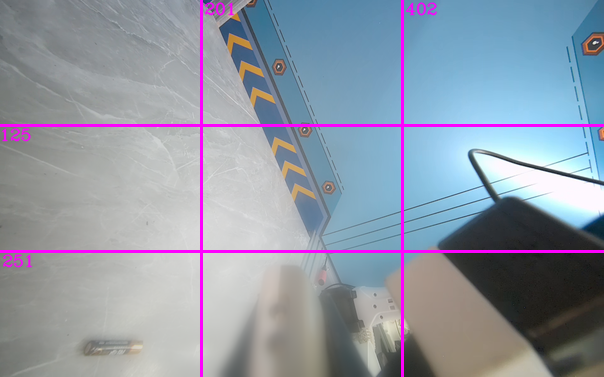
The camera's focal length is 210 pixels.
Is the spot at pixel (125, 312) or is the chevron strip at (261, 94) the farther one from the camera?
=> the chevron strip at (261, 94)
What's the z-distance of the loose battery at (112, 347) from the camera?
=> 19 centimeters
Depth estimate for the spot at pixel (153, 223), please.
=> 26 centimeters
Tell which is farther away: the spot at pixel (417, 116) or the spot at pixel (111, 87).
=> the spot at pixel (417, 116)
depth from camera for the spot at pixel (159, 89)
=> 34 centimeters
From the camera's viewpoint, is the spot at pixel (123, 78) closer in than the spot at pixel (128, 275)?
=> nope
